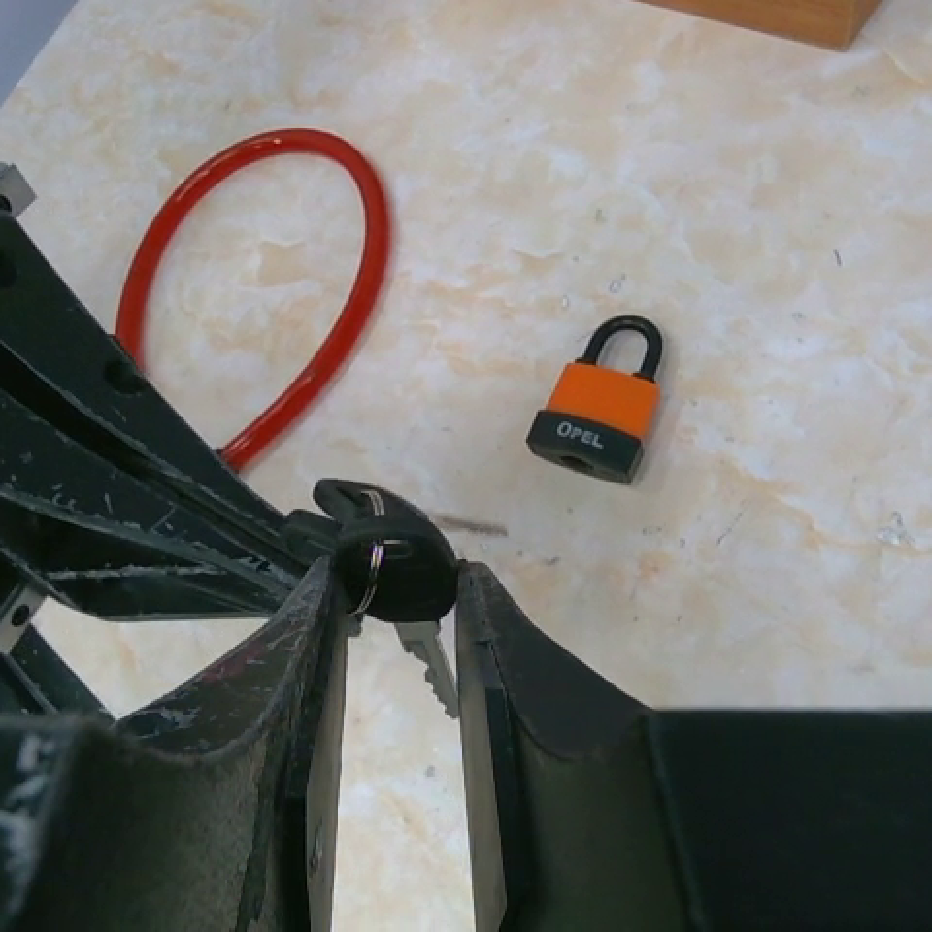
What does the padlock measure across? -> It measures about 4.2cm.
